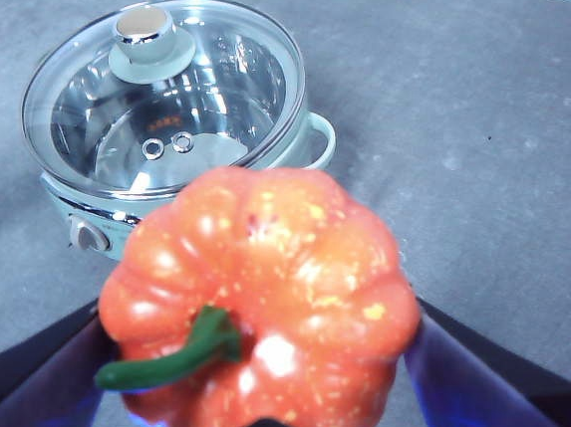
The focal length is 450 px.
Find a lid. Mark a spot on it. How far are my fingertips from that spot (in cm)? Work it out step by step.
Where the fingertips would meet: pixel (259, 303), depth ≈ 13.4 cm
Lid: pixel (155, 117), depth ≈ 49.6 cm
Ahead = object depth - fingertip depth = 49.6 - 13.4 = 36.2 cm
Right of the fingertips ≈ -11.5 cm
Down from the fingertips ≈ -13.5 cm
Distance = √(ahead² + right² + down²) = √(36.2² + (-11.5)² + (-13.5)²) = 40.3 cm
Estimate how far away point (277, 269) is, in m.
0.10
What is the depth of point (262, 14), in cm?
42.2
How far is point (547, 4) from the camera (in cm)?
61.0
